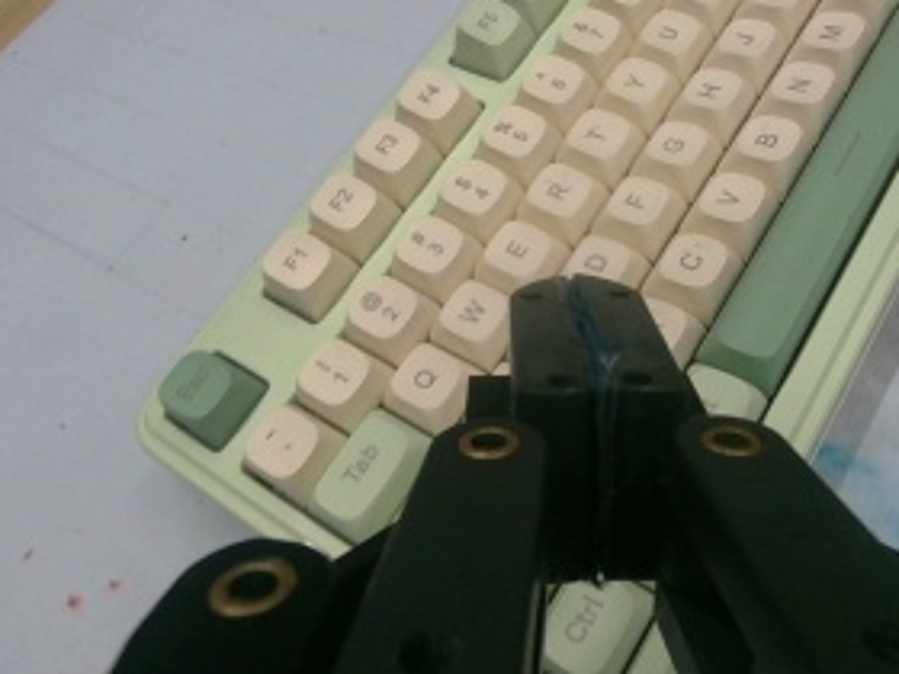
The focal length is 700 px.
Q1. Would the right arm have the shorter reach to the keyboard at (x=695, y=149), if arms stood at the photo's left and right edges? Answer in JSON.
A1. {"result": "yes"}

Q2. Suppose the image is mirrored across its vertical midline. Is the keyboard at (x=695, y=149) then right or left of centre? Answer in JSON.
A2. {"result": "left"}

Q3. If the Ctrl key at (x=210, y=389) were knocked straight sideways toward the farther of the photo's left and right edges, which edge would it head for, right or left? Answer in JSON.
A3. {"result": "right"}

